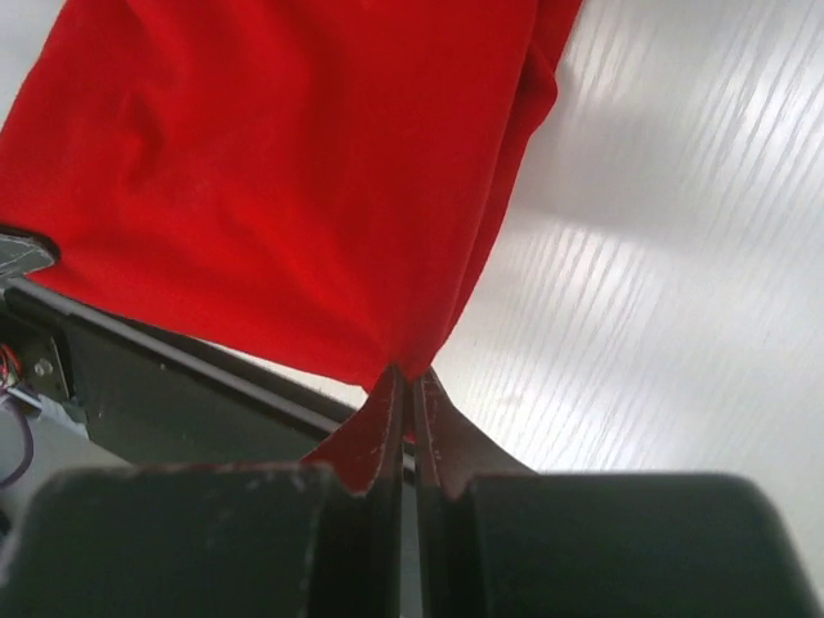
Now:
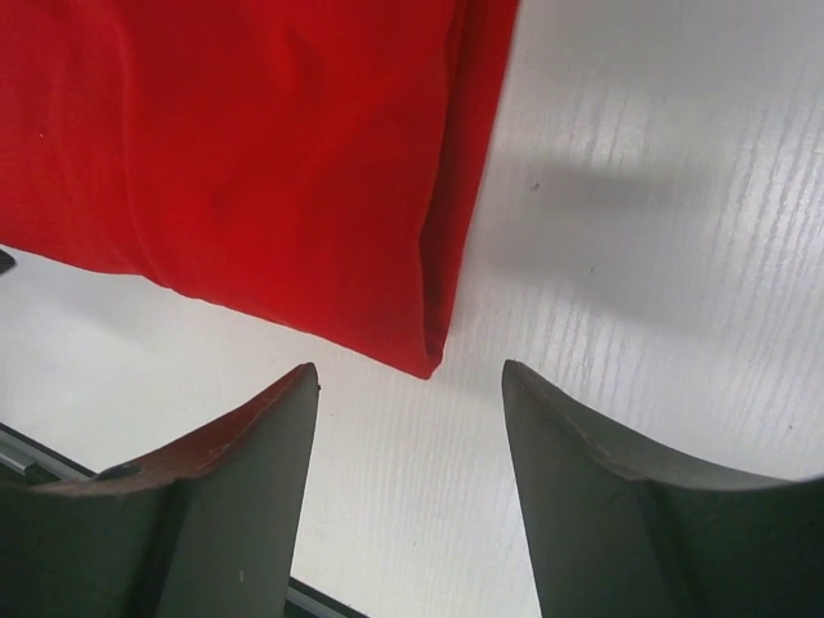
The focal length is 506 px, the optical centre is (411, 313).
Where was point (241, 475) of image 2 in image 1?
on the gripper
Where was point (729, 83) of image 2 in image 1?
out of view
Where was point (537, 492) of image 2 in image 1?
on the gripper
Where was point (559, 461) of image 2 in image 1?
on the gripper
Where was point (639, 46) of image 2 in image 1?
out of view
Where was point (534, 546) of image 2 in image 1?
on the gripper
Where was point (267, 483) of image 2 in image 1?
on the gripper
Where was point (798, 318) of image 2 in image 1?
out of view
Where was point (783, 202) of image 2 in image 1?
out of view
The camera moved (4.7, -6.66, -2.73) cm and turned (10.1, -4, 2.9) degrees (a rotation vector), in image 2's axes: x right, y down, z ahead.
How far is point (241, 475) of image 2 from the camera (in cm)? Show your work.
In image 1: it moves with the camera, so can't triangulate
Estimated depth ≈ 8.4 cm
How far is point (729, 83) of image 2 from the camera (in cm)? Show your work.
In image 1: out of view, so can't triangulate
Estimated depth ≈ 15.5 cm
